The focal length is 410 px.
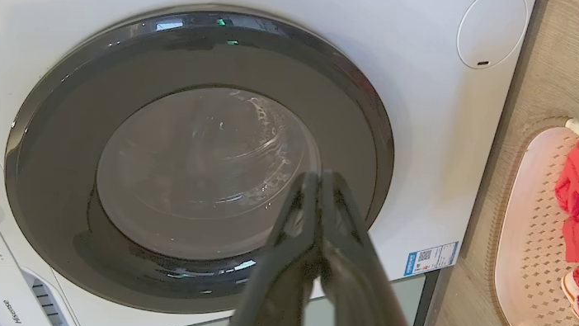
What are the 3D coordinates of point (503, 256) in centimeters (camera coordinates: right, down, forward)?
(26.9, 11.8, 51.0)

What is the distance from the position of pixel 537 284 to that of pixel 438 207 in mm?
216

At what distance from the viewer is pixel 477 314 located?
827mm

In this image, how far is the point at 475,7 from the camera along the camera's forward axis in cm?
49.9

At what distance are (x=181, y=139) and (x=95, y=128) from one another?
106 mm

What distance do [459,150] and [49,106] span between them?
0.565 meters

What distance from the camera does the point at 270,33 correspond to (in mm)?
421

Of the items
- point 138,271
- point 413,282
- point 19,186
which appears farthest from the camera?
point 413,282

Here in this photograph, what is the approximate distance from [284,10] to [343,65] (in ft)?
0.306

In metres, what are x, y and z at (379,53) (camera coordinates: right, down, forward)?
(0.116, -0.141, 0.505)

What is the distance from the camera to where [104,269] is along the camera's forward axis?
58.1 cm

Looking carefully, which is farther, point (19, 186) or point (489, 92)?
point (489, 92)

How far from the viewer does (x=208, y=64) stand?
0.438 m

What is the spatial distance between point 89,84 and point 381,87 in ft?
1.144

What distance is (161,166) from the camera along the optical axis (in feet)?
1.833

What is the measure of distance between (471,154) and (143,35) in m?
0.520

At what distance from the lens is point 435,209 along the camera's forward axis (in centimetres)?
70.6

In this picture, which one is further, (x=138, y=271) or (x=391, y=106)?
(x=138, y=271)

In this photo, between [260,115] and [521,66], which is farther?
[521,66]

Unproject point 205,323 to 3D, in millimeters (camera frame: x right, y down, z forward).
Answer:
(-145, 279, 753)

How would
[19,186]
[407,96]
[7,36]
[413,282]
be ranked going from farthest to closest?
[413,282] → [407,96] → [19,186] → [7,36]

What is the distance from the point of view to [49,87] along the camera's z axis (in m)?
0.421

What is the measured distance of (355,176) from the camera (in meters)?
0.577
